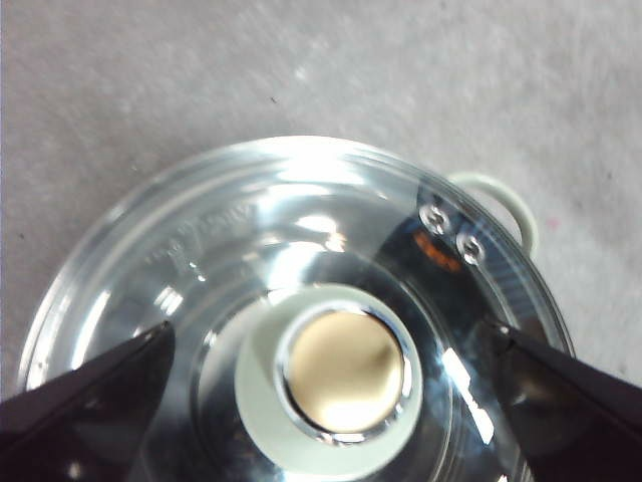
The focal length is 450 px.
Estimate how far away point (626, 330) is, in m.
0.388
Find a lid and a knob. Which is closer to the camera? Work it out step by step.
Lid: pixel (202, 261), depth ≈ 25.2 cm
Knob: pixel (336, 377), depth ≈ 15.0 cm
Comparison: 15.0 < 25.2
Answer: knob
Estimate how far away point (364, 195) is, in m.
0.251
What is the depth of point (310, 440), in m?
0.161
